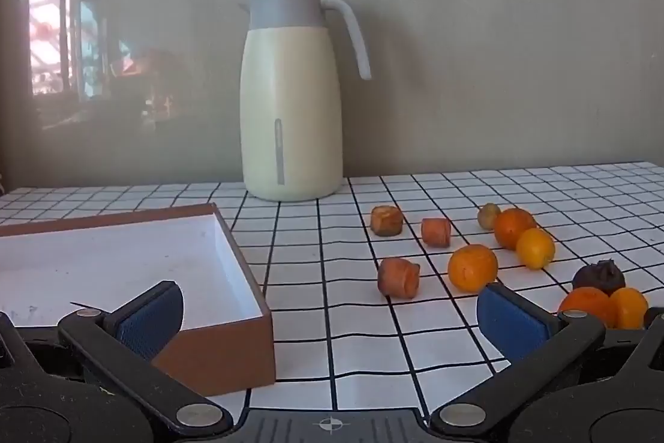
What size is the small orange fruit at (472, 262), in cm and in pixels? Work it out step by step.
Physical size ≈ 3.8 cm
Opposite edges: (472, 244), (472, 293)
Size in the image = 293 − 244 = 49 px
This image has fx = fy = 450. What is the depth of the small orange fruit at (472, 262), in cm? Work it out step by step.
Depth = focal length × physical size ÷ size in the image = 450 × 3.8 ÷ 49 = 34.9 cm
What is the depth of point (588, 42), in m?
0.686
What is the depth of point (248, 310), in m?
0.276
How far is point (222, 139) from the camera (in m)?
0.699
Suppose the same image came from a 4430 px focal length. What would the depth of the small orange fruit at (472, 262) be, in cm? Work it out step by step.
Depth = focal length × physical size ÷ size in the image = 4430 × 3.8 ÷ 49 = 343.6 cm
